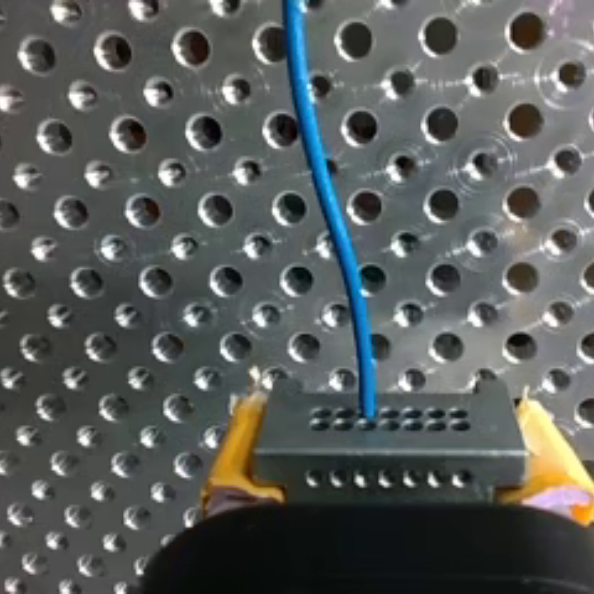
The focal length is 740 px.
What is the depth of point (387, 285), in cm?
20.1
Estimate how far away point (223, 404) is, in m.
0.221
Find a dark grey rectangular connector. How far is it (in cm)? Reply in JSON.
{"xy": [439, 449], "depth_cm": 11.2}
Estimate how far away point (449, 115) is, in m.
0.185
